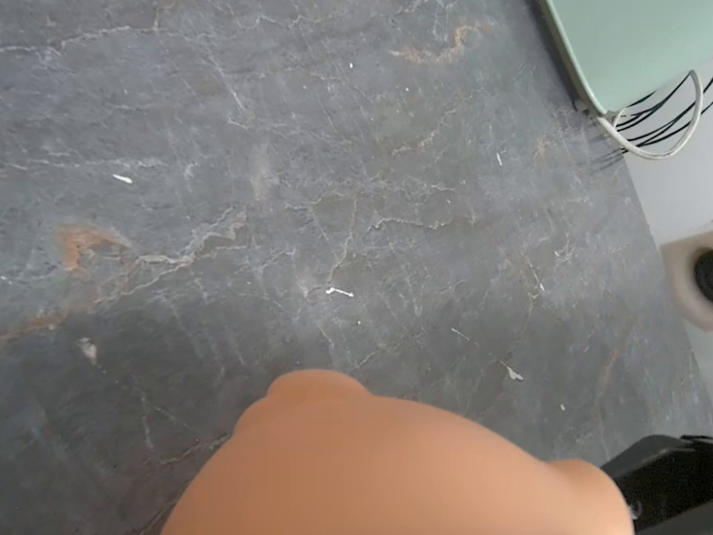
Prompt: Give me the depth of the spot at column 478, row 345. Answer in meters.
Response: Looks like 0.282m.

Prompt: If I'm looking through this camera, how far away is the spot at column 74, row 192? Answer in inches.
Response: About 6.1in.

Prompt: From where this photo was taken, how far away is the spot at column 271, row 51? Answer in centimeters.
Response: Around 23.9cm.

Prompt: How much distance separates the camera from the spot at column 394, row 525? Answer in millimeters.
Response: Looks like 84mm.

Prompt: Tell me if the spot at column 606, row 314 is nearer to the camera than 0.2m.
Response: No.

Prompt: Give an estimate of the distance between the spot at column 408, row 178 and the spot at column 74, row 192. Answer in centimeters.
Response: Looks like 17.0cm.

